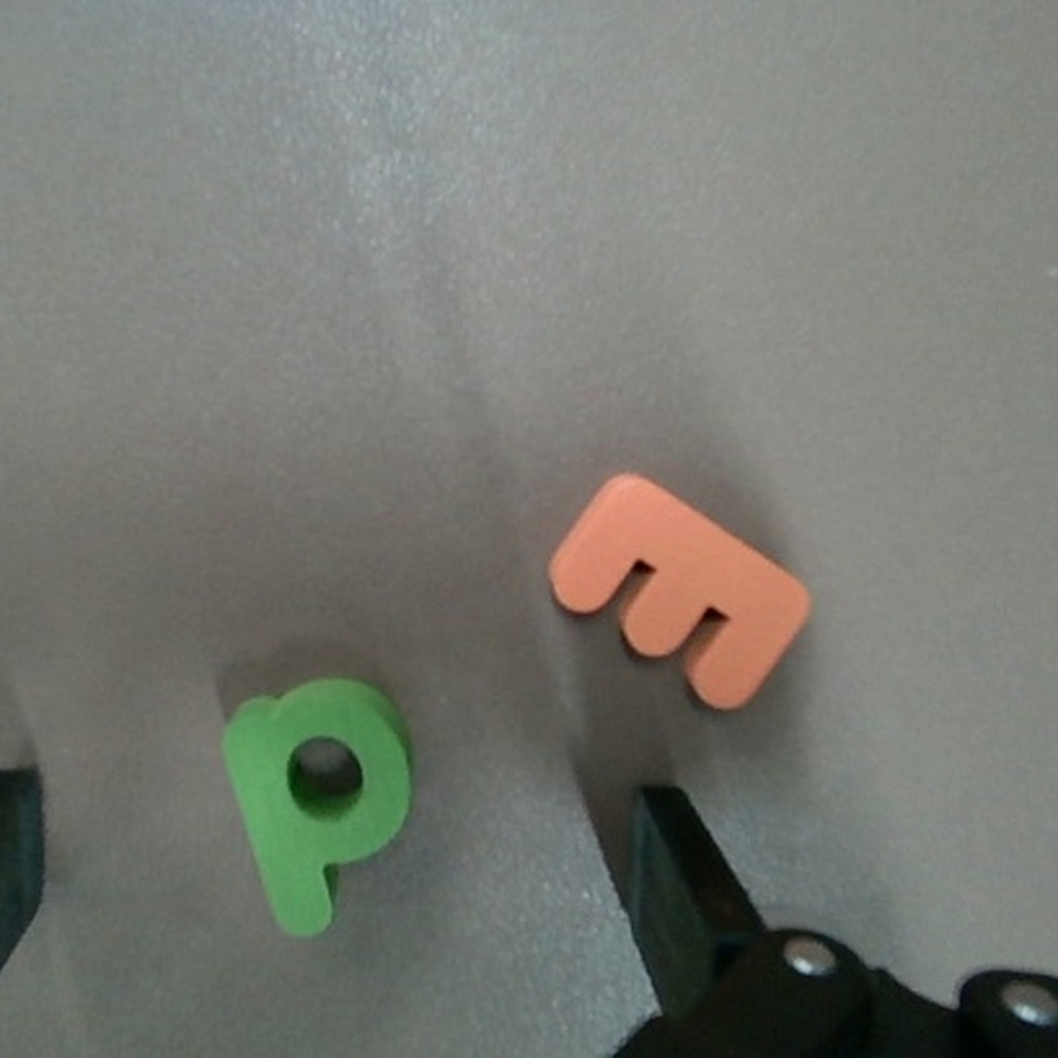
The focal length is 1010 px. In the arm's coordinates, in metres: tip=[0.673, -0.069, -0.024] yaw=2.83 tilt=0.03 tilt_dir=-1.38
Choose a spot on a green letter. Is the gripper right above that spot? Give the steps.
Green letter: pixel (316, 792)
Where the gripper would land: (335, 827)
Offset right in the picture ≈ 0.000 m
Offset up in the picture ≈ 0.014 m
Picture right, in the arm's axes = (cos(yaw), sin(yaw)) = (cos(2.83), sin(2.83)) = (-0.952, 0.307)
Picture up, in the arm's axes = (-sin(yaw), cos(yaw)) = (-0.307, -0.952)
Move = offset right × picture right + offset up × picture up = 0.000 × (-0.952, 0.307) + 0.014 × (-0.307, -0.952) = (-0.004, -0.013) m
Goal = tip + move = (0.673, -0.069) + (-0.004, -0.013) = (0.669, -0.082) m
Length of the move = √((-0.004)² + (-0.013)²) = 0.014 m
Lined up (within 0.02 m)? 0.014 < 0.02, so yes
